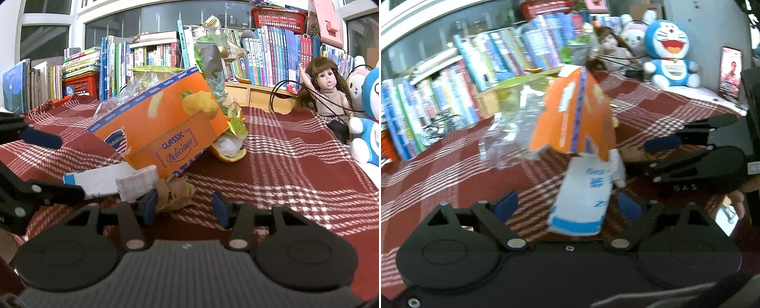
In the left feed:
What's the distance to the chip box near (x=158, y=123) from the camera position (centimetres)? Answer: 17.4 cm or so.
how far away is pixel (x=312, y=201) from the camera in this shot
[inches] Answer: Close to 6.0 in.
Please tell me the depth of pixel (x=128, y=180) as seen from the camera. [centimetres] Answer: 13.8 cm from the camera.
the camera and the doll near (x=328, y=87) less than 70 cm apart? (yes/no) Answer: Yes.
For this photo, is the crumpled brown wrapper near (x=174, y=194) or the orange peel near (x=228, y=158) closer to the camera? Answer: The crumpled brown wrapper.
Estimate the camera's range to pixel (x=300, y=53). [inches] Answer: 18.2 in or so.
